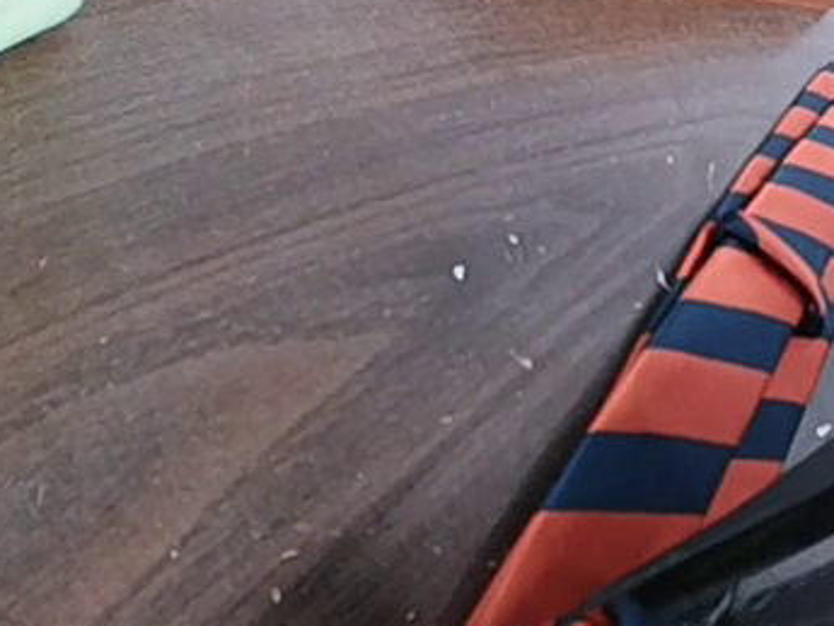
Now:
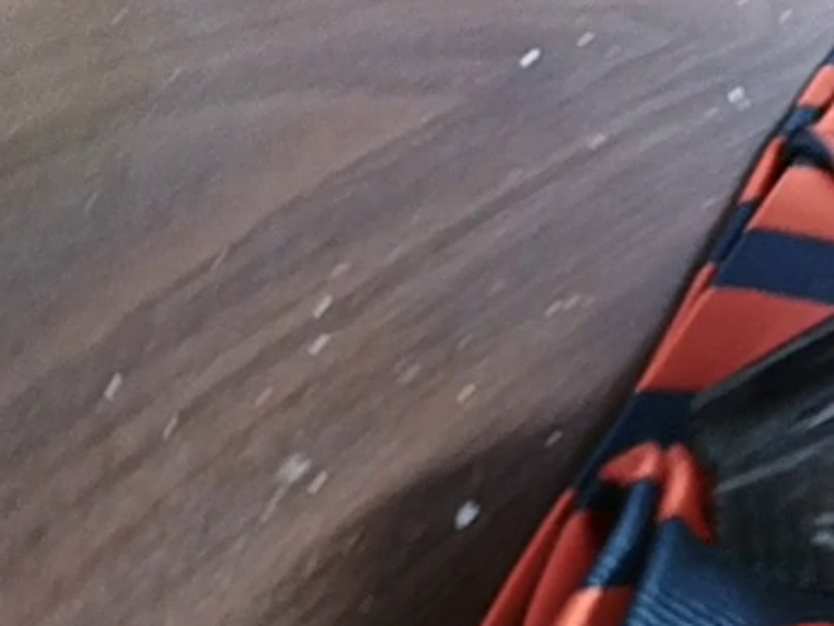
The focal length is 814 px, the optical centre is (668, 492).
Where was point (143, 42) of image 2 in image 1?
[70, 296]
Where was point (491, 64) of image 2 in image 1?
[422, 286]
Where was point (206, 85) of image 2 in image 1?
[138, 347]
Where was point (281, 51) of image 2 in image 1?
[210, 298]
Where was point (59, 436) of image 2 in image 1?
out of view
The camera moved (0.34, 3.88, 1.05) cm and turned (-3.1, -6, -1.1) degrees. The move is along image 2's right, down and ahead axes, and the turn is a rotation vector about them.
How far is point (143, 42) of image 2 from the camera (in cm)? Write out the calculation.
Same point in image 1: (70, 296)
Lens distortion: too large to triangulate
Depth ≈ 11.0 cm
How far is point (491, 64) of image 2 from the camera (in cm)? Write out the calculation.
Same point in image 1: (422, 286)
Lens distortion: too large to triangulate
Depth ≈ 15.6 cm
